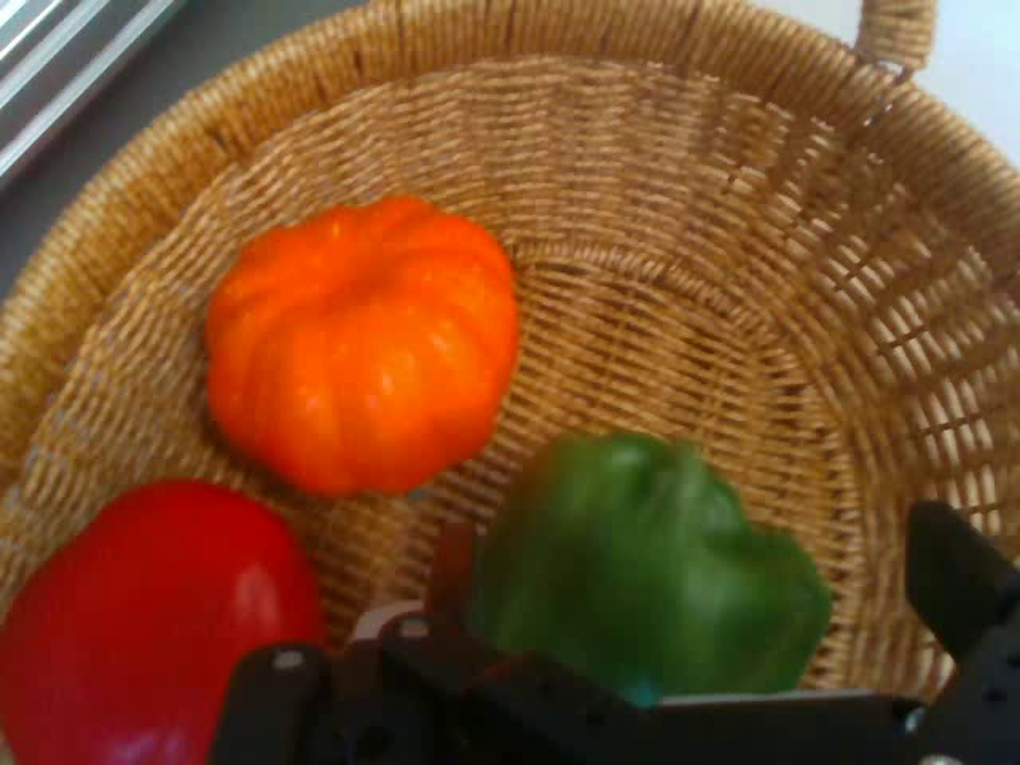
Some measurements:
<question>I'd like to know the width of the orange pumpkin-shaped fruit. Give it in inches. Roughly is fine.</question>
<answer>3 inches.</answer>
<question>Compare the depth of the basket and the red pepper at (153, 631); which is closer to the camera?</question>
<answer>The red pepper.</answer>
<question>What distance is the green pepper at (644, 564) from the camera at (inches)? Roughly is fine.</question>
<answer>8 inches.</answer>
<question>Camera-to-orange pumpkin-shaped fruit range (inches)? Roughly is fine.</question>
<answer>8 inches.</answer>
